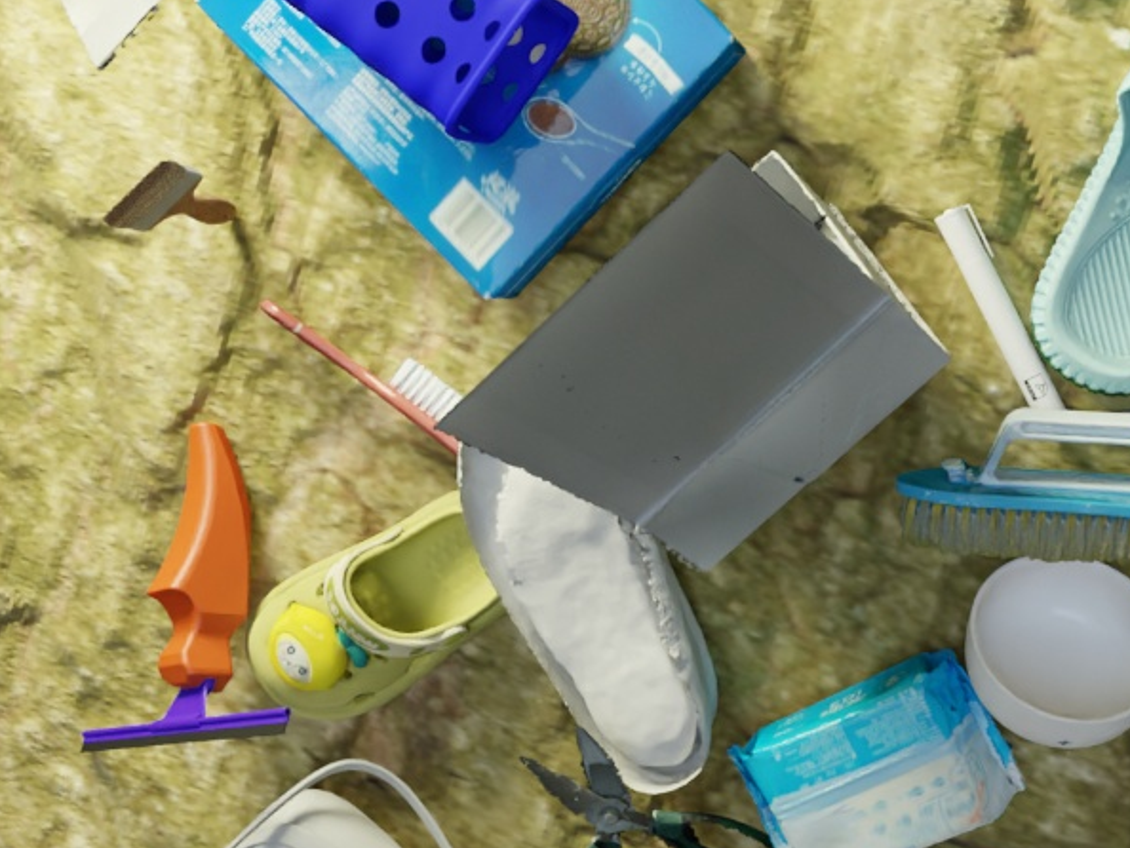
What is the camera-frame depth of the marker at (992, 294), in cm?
93.9
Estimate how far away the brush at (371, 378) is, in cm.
99.1
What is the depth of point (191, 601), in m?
0.977
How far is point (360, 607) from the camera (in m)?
0.947
